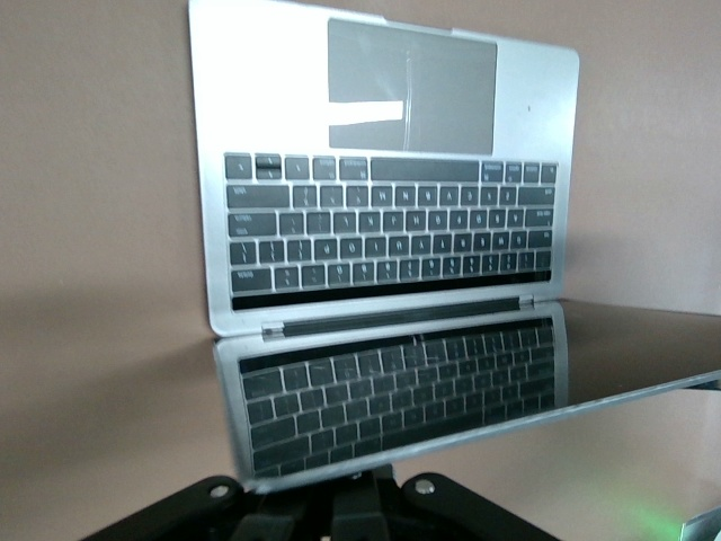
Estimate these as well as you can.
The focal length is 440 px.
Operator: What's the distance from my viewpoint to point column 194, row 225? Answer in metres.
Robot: 0.281 m.
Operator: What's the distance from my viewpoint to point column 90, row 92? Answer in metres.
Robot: 0.248 m.
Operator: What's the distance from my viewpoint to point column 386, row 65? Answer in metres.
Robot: 0.303 m.
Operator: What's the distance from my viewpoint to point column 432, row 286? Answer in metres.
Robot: 0.348 m.
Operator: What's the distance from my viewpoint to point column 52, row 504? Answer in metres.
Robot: 0.278 m.
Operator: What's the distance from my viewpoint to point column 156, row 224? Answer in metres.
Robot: 0.272 m.
